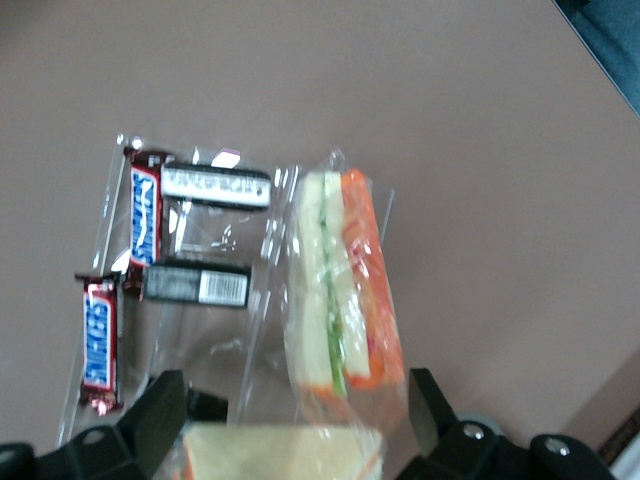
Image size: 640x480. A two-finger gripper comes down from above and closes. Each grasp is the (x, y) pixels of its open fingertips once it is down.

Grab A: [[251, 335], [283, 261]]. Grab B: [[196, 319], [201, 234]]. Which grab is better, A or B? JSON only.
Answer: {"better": "B", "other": "slips"}

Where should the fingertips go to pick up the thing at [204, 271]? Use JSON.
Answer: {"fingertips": [[200, 310], [209, 243]]}

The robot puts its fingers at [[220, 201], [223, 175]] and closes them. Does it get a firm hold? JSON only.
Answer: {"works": false, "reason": "too_narrow"}

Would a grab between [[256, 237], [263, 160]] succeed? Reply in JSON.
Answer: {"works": false, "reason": "blocked"}

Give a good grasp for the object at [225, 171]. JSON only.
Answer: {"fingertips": [[218, 222], [225, 154]]}

